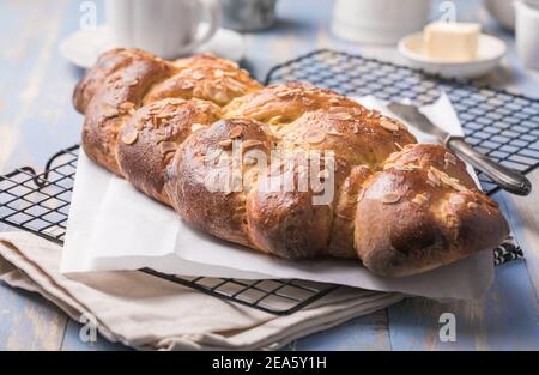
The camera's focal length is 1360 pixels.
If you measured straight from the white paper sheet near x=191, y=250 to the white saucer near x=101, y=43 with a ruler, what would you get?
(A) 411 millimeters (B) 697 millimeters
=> A
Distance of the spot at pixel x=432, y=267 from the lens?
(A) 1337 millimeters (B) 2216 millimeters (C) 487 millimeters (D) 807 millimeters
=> D
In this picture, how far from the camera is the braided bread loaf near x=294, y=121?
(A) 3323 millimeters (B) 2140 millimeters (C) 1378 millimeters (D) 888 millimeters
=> D
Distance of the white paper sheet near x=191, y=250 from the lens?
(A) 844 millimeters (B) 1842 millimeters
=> A
